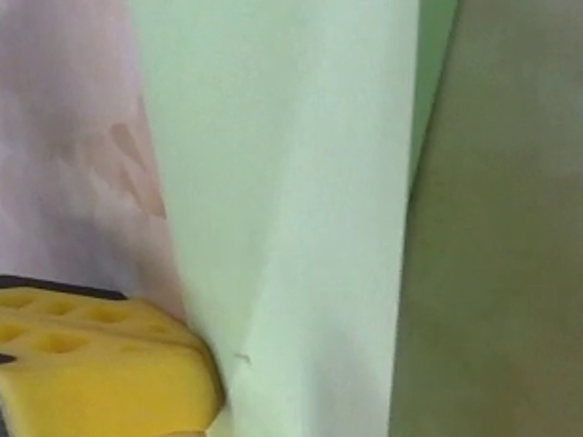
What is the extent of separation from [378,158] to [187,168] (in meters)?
0.056

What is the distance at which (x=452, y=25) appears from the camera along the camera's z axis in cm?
8.0

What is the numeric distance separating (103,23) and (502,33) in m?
0.097

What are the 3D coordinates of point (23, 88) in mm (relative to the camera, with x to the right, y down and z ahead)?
(-74, -36, 202)

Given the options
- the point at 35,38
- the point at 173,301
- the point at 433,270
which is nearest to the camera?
the point at 433,270

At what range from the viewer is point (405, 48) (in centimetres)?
8.1

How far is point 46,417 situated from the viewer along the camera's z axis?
12.9 centimetres

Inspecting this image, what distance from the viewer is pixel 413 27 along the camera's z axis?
8.0cm

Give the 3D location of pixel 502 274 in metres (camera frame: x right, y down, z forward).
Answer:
(0.024, 0.006, 0.086)

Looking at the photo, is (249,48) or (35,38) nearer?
(249,48)

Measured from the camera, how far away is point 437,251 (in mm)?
93

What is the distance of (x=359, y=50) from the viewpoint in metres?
0.084

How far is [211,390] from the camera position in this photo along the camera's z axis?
0.471 feet

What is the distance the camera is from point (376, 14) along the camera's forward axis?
82mm

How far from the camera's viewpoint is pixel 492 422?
0.308 ft

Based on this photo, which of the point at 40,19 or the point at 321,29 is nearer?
the point at 321,29

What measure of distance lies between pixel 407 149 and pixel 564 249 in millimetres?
20

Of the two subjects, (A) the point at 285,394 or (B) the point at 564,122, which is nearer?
(B) the point at 564,122

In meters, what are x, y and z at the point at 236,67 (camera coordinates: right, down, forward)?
(-0.008, -0.023, 0.111)

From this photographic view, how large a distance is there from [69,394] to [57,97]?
82 mm

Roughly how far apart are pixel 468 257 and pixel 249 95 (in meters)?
0.040

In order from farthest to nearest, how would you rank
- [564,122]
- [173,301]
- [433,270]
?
[173,301], [433,270], [564,122]
